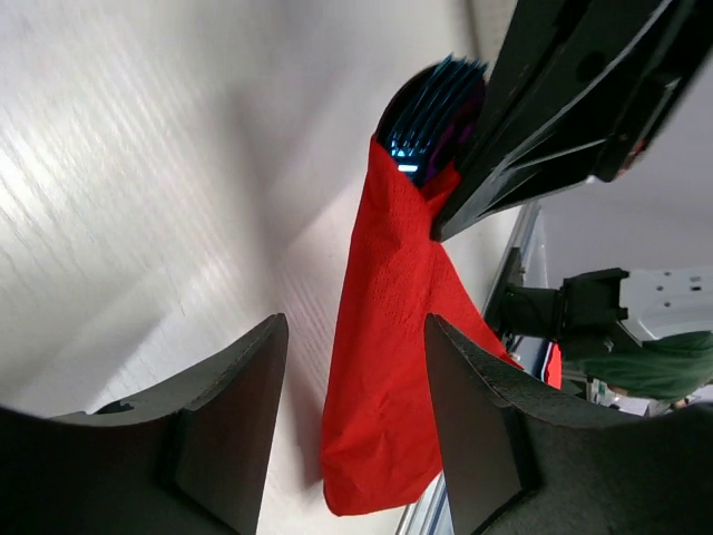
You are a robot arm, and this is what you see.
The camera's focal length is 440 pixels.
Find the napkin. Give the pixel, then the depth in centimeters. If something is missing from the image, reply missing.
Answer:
(392,369), 20.9 cm
